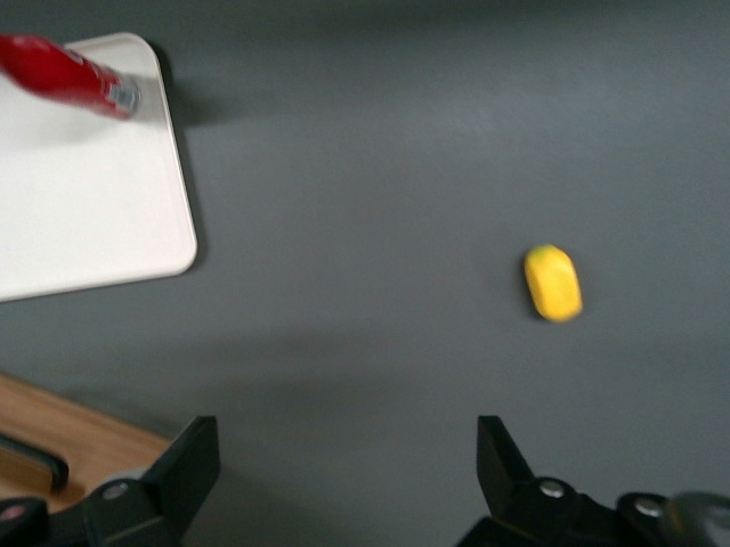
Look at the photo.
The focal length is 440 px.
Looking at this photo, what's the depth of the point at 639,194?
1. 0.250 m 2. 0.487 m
2. 0.487 m
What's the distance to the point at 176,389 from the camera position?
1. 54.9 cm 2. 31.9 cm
1. 54.9 cm
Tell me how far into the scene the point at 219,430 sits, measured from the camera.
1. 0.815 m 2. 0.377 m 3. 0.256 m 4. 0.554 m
4. 0.554 m
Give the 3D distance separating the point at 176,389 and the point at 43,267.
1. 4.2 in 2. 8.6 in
2. 8.6 in
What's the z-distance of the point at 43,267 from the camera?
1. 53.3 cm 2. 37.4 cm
1. 53.3 cm
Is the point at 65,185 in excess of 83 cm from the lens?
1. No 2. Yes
1. No
